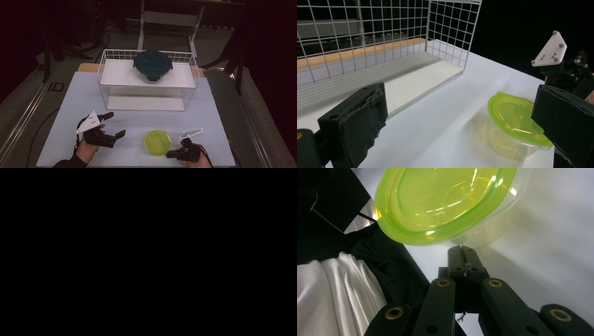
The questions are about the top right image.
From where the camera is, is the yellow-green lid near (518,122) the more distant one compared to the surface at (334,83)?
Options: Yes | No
No
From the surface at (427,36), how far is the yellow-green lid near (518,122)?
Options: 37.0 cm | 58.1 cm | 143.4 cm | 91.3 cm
37.0 cm
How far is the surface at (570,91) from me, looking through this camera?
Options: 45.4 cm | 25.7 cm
25.7 cm
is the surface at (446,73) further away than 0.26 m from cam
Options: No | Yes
Yes
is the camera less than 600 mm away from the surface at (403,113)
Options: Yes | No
Yes
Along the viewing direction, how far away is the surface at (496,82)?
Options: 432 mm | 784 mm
432 mm
